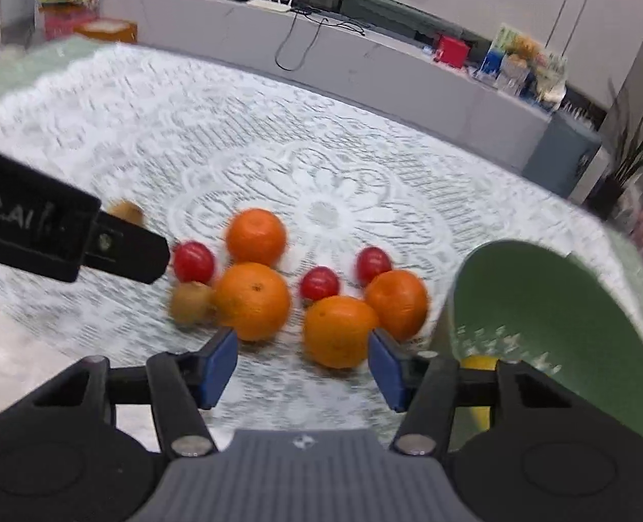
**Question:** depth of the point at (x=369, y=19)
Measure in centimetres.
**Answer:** Roughly 163.1 cm

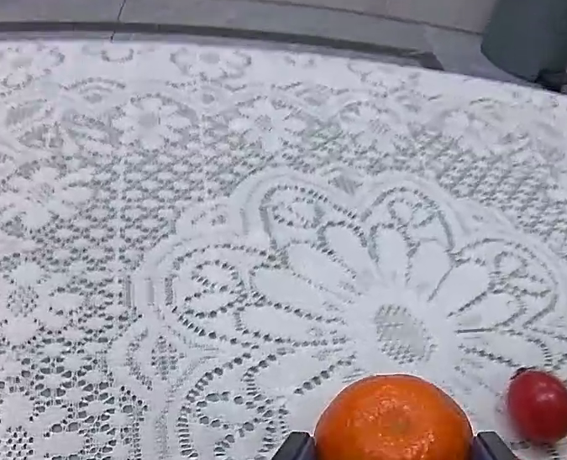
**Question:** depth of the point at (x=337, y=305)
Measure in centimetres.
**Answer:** Roughly 29.9 cm

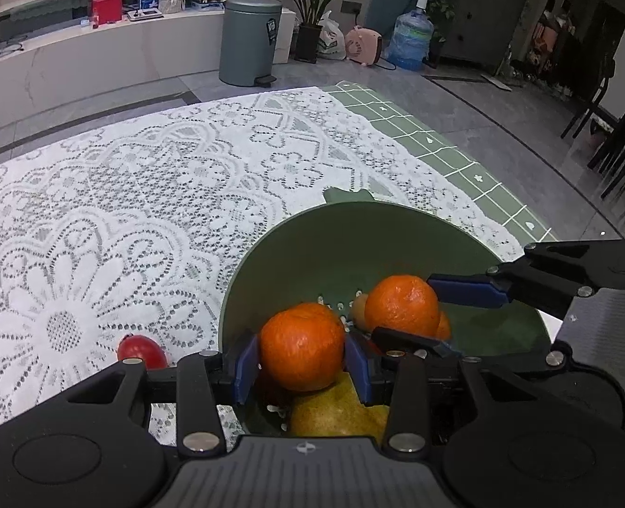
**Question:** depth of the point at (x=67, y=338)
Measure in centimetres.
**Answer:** Roughly 20.3 cm

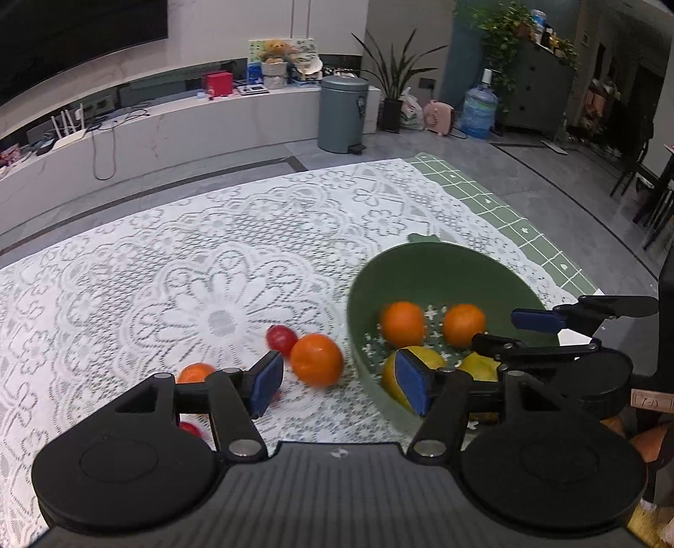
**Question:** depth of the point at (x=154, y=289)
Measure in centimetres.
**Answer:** Roughly 34.2 cm

